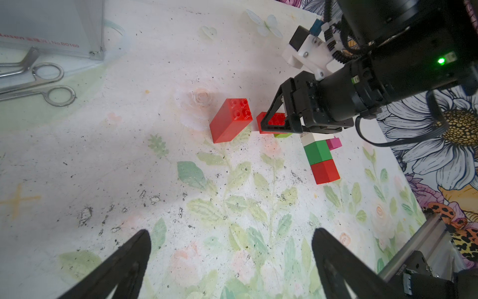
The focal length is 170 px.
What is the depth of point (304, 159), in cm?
35.1
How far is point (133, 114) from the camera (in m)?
0.240
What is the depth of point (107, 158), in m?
0.210
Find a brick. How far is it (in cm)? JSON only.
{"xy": [233, 117], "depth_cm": 21.4}
